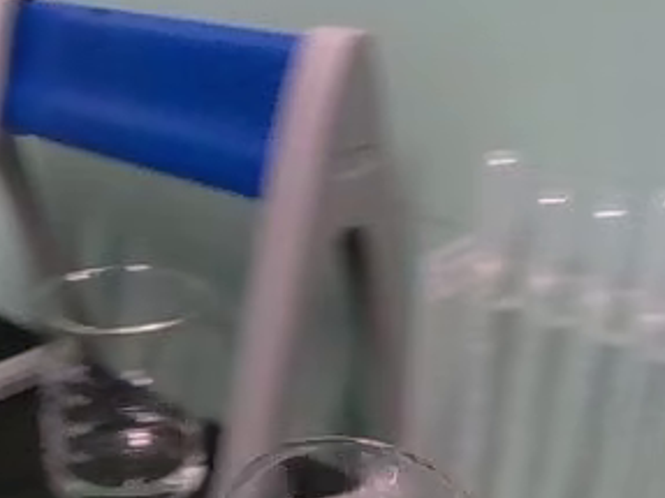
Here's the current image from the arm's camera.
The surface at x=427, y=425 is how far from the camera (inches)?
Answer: Its depth is about 15.8 in.
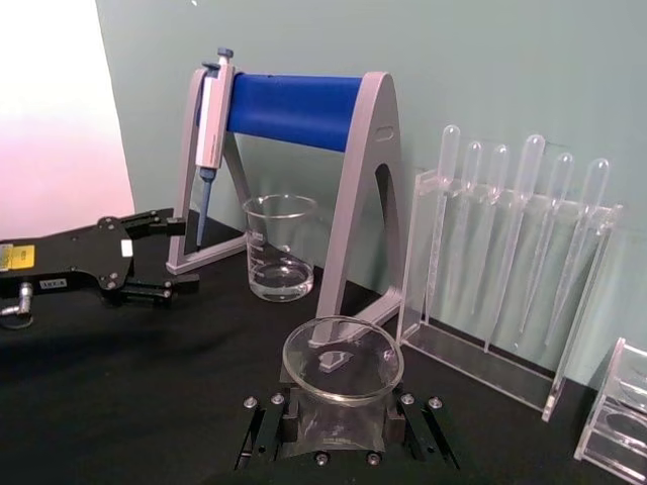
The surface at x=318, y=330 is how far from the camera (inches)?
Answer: Its depth is about 6.5 in.
